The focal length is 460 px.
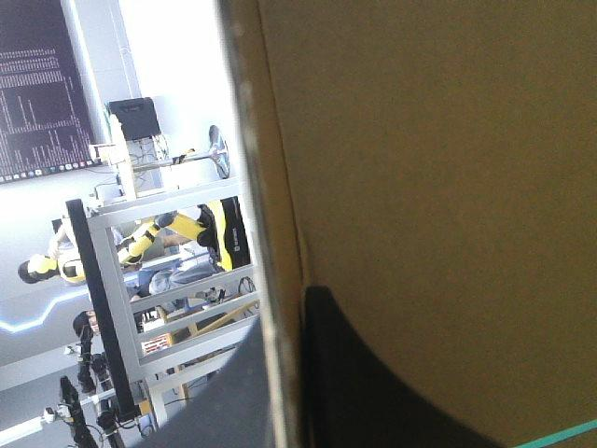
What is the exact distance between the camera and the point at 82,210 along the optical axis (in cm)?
150.4

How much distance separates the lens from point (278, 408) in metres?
0.070

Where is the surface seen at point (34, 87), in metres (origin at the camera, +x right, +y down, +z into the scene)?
(-2.571, -1.126, 4.612)

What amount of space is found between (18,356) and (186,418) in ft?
16.386

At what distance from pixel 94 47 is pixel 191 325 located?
3328 millimetres

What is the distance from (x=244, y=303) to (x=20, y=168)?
118.30 inches

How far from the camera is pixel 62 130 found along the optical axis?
4778 millimetres

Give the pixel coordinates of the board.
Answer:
(420, 140)

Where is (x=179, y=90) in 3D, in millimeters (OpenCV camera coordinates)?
(-1030, -992, 4135)

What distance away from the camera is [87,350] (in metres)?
2.456

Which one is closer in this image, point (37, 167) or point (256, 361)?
point (256, 361)

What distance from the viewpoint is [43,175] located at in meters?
4.719

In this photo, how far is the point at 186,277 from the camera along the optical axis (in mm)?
3580

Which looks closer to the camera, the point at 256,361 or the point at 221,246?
the point at 256,361

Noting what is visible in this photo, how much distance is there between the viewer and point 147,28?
453.1cm

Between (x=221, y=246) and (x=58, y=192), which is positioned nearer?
(x=221, y=246)

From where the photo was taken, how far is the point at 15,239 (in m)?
4.595

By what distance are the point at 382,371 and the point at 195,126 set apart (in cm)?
407.7
